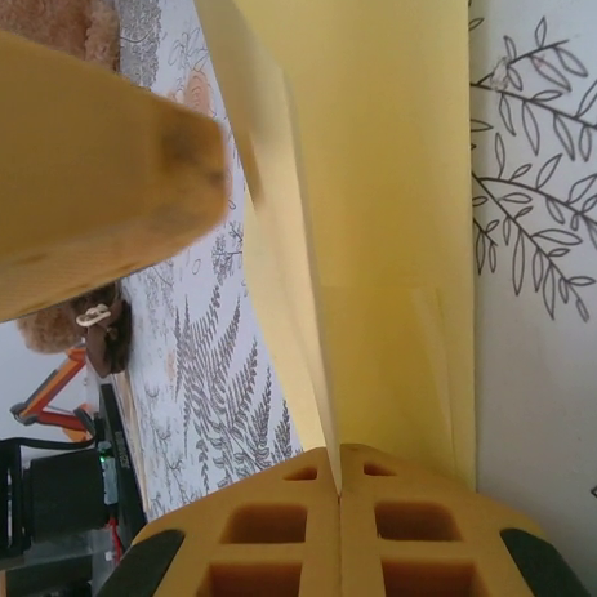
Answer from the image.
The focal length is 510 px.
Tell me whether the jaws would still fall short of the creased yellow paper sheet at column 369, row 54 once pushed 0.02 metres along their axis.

Yes.

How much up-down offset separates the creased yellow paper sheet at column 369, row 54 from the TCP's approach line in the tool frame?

0.069 metres up.

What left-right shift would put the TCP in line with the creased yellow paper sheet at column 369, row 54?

0.005 metres right.

